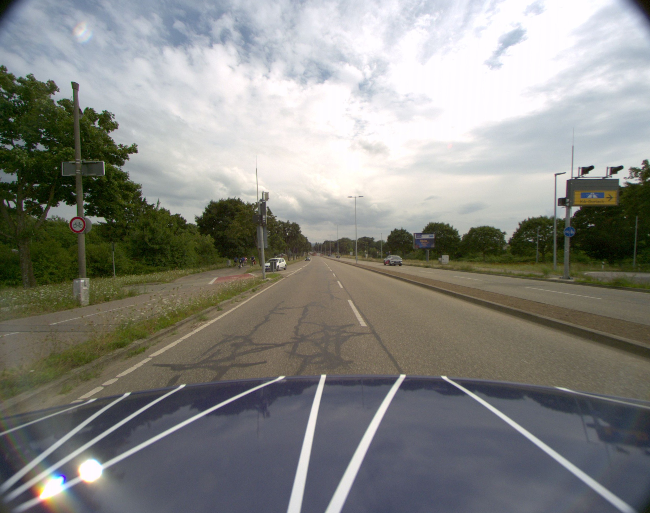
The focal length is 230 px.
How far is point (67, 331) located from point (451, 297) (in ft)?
35.0

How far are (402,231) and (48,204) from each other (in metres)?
77.0

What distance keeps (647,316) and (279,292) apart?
11.8 meters

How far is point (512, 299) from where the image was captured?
8.87 m

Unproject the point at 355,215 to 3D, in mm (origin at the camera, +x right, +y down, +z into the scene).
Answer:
(4651, -6203, 35354)

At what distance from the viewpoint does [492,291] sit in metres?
10.8

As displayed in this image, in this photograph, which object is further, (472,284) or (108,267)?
(108,267)

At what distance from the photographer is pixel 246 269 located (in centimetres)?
3105

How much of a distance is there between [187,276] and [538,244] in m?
64.5

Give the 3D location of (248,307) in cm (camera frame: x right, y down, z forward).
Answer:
(-255, 171, 783)

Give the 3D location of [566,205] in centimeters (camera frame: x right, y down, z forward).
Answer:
(1360, -287, 1327)

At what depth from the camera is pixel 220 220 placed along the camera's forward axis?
4026 centimetres

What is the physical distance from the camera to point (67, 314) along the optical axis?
6807 mm

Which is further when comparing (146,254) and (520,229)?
(520,229)

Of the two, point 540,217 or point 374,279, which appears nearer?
point 374,279

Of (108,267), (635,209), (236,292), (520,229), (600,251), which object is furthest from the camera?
(520,229)

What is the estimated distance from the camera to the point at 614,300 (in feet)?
29.4

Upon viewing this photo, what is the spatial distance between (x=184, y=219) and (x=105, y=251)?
4100cm

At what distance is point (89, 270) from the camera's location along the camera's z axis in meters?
17.8

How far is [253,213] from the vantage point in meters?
31.2

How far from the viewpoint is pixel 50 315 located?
6517 millimetres

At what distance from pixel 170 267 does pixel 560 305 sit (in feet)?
93.6

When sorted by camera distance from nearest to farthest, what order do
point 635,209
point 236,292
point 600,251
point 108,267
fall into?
point 236,292 < point 108,267 < point 635,209 < point 600,251
